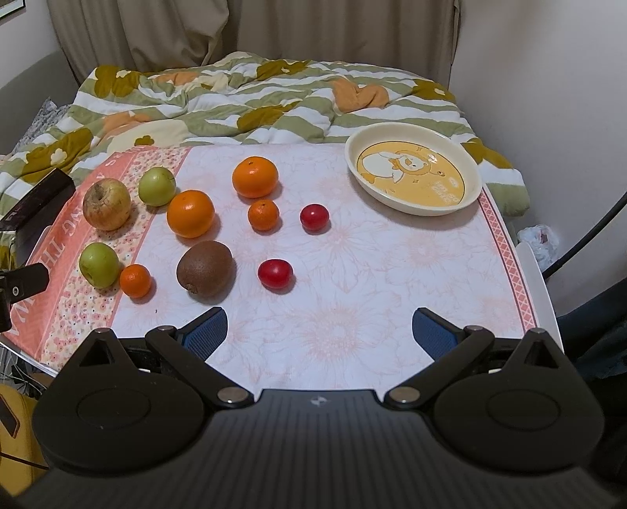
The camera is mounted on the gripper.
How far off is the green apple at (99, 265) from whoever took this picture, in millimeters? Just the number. 257
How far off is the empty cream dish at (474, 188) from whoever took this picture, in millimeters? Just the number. 355
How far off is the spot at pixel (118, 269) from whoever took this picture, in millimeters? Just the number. 281
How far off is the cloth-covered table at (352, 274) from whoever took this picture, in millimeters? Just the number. 305
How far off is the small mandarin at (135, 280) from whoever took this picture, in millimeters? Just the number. 261
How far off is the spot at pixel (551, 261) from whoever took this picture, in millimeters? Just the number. 624
